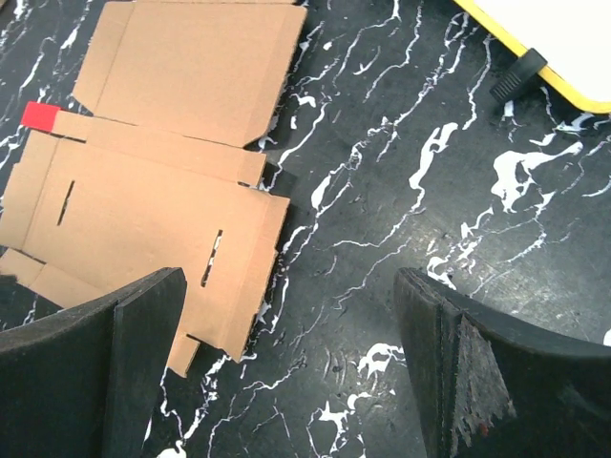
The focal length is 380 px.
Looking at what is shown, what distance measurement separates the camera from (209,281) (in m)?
0.310

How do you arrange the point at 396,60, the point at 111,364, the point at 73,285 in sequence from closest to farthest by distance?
the point at 111,364 < the point at 396,60 < the point at 73,285

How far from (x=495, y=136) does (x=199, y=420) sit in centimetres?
30.2

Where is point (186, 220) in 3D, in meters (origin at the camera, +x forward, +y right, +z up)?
(0.328, -0.104, 0.010)

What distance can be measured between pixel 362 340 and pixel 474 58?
209 mm

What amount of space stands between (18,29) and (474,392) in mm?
628

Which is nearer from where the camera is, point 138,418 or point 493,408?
point 493,408

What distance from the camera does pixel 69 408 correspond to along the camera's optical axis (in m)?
0.080

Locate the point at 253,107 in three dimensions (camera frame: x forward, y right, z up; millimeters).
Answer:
(318, -45, 106)

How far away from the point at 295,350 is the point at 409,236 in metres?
0.116

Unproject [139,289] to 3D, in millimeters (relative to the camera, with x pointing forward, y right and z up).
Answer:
(117, -52, -18)

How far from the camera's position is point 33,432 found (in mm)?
69

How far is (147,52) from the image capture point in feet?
1.239

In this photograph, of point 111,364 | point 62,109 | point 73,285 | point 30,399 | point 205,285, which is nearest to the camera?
point 30,399

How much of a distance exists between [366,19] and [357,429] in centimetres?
30.3

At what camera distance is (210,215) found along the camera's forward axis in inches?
12.57

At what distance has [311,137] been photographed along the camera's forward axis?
0.295m

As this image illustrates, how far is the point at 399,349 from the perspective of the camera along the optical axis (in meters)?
0.248

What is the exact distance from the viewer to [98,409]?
92 millimetres

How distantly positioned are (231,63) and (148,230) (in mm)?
169

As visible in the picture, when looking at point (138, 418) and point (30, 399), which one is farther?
point (138, 418)

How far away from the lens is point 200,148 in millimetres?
334

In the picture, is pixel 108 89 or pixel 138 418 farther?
pixel 108 89
